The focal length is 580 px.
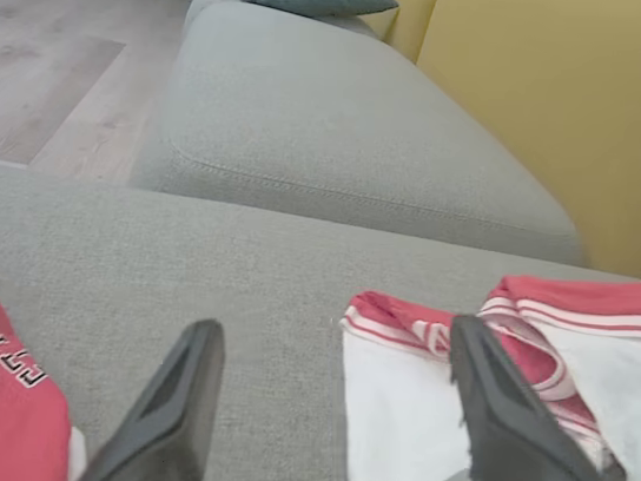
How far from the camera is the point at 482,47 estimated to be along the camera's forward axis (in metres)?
1.237

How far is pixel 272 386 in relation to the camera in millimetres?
270

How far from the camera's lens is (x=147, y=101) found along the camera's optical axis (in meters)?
1.762

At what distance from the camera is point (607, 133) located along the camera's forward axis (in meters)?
0.794

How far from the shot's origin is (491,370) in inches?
3.47

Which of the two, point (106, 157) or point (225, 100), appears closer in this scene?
point (225, 100)

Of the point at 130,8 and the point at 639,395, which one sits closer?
the point at 639,395

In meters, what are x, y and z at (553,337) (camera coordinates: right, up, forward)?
(0.122, -0.051, 0.295)

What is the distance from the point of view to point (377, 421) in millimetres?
256

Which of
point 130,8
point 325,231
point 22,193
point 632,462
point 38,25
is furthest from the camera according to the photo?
point 130,8

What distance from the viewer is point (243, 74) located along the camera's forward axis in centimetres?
84.6

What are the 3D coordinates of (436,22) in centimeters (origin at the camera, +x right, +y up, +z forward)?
(30.4, 56.5, 153.9)

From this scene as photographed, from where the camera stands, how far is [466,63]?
4.279 ft

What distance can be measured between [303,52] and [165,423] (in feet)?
3.516

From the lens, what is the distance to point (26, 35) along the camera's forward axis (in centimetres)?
202.8

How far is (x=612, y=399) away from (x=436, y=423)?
3.61 inches

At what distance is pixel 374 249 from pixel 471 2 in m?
1.115

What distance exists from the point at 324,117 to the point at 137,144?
84.6cm

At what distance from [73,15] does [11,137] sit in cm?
137.2

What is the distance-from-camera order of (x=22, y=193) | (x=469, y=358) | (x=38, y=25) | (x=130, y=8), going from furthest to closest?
(x=130, y=8)
(x=38, y=25)
(x=22, y=193)
(x=469, y=358)

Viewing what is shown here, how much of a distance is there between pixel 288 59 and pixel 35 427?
2.880 feet

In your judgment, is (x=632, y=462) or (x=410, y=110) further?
(x=410, y=110)

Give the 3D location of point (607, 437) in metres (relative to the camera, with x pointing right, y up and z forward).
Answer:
(0.138, -0.095, 0.266)
